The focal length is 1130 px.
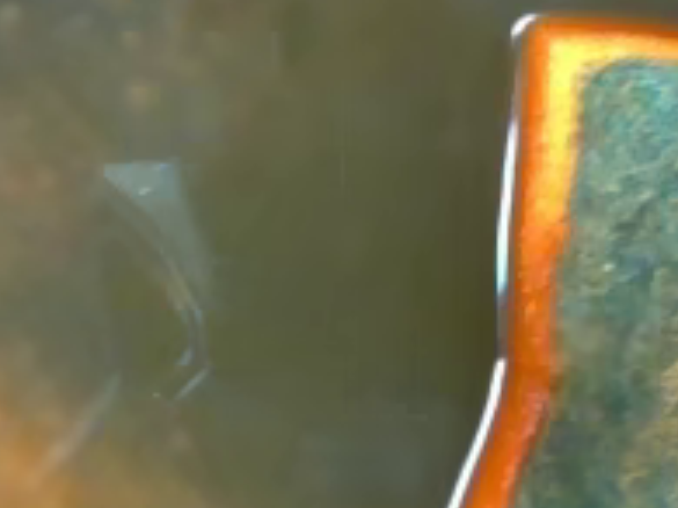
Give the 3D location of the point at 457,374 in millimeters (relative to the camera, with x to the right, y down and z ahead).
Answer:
(18, 18, 166)

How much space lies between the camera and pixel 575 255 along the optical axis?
0.136 m

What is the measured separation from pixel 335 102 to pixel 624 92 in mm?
43

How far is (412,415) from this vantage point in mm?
167

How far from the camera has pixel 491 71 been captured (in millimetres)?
157

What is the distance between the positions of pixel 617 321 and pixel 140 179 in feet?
0.219

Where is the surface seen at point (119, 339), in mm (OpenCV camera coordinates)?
(-30, 12, 165)

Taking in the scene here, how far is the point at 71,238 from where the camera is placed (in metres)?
0.162

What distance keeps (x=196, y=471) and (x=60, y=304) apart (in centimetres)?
3.0

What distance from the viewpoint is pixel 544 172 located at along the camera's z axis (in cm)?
13.9

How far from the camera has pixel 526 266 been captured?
143mm

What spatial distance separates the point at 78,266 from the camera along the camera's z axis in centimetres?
16.3

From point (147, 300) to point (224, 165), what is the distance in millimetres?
22

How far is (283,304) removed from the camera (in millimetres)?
164

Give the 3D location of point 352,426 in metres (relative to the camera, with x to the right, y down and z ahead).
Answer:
(0.002, 0.025, 0.167)

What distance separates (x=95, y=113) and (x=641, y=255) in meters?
0.074

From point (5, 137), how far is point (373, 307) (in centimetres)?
5.3

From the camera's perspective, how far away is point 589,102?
5.16 inches
